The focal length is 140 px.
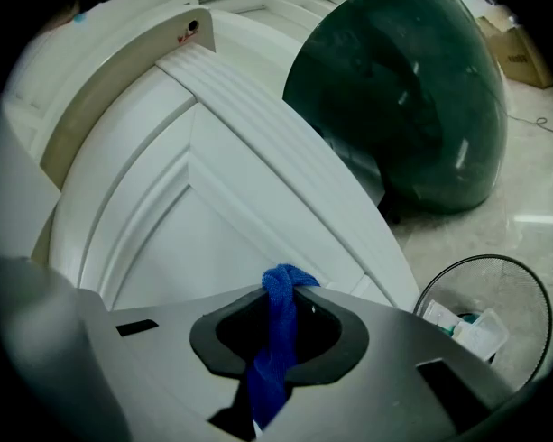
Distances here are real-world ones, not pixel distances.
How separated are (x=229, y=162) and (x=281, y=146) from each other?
0.133 feet

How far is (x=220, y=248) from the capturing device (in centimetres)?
9.7

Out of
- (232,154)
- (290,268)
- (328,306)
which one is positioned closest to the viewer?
(328,306)

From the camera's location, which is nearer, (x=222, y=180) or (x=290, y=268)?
(x=222, y=180)

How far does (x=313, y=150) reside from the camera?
0.099m

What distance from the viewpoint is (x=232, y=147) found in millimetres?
89

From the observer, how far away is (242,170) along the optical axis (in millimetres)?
91

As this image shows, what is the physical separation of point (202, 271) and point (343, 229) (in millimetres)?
119

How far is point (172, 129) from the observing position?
7.8 centimetres

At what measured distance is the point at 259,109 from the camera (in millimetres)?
89

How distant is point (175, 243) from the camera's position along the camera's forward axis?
0.089m

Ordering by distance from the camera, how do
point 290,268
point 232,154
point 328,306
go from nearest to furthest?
point 328,306, point 232,154, point 290,268

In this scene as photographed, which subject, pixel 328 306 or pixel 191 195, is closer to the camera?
pixel 328 306

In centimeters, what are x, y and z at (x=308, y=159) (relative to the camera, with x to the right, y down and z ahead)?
(2.5, -4.8, 9.9)

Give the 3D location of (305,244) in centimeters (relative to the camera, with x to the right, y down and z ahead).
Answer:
(2.3, 1.9, 10.5)

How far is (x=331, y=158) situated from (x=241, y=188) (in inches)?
3.02

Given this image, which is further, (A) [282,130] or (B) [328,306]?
(A) [282,130]

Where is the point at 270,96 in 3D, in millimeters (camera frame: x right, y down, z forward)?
(-6, -105, 90)

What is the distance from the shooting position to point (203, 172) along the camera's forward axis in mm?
86

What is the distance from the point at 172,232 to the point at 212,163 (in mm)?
59

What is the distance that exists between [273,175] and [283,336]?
0.125 meters

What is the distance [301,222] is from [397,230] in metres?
0.766

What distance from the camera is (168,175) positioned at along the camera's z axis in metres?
0.080
